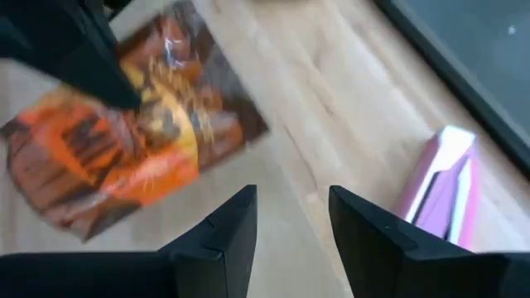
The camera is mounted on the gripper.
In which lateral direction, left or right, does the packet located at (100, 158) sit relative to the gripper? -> left
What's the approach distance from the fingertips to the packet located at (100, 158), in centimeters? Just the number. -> 4.0
